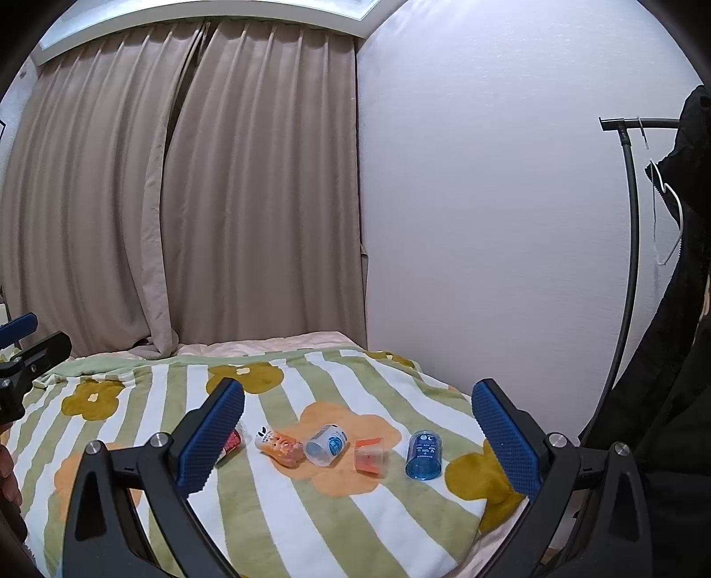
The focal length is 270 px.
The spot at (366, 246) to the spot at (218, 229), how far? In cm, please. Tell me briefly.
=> Best guess: 64.7 cm.
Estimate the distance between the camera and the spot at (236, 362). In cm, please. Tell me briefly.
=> Around 82.6 cm.
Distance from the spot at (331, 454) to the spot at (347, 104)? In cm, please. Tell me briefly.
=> roughly 138.1 cm
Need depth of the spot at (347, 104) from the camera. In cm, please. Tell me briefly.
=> 107.2 cm, roughly.
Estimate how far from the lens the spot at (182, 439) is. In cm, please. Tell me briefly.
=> Looks like 6.6 cm.
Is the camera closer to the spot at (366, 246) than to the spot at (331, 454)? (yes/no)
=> no
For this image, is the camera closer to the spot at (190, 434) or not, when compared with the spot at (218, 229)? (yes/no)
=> yes
